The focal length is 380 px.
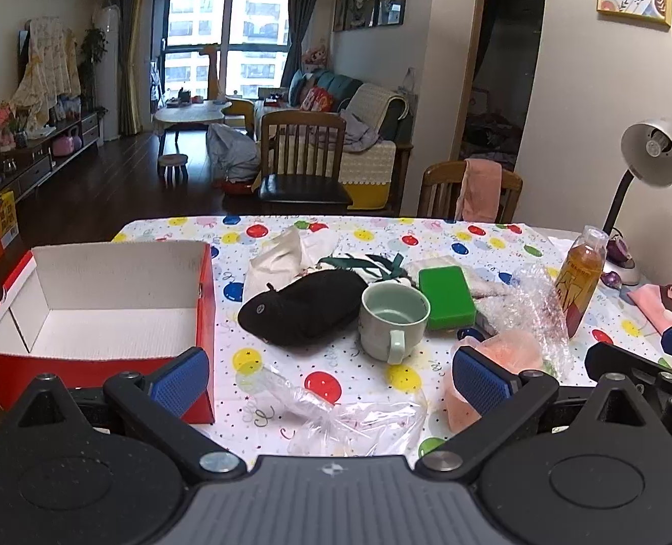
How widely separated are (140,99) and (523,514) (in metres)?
5.266

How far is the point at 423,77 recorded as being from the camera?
2022 millimetres

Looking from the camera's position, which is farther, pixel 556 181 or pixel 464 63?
pixel 464 63

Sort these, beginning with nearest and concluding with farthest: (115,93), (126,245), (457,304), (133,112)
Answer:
(126,245) → (457,304) → (115,93) → (133,112)

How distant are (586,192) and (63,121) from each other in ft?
13.562

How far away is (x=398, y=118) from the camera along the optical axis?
2.136m

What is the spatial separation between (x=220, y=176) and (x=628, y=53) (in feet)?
8.681

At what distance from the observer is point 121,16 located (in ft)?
10.750

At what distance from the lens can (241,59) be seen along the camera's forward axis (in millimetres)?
4338

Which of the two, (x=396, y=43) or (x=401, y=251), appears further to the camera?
(x=396, y=43)

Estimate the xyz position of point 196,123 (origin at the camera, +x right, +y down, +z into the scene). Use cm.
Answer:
(-118.5, -125.3, 289.7)

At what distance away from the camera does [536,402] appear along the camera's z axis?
77 mm

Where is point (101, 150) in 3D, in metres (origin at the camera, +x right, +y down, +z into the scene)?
(-2.636, -1.355, 3.526)

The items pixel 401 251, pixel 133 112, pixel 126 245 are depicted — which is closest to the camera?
pixel 126 245

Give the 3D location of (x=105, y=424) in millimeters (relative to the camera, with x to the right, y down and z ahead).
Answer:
(-60, 40, 81)

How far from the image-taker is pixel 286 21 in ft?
13.527

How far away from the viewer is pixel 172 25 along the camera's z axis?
384.5 cm

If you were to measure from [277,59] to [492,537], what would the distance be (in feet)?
17.371

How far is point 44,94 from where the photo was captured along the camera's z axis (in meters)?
2.406

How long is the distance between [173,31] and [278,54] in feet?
4.856

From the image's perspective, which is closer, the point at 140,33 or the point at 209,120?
the point at 209,120

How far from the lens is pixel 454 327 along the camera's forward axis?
51.0cm

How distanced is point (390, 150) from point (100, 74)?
12.259ft
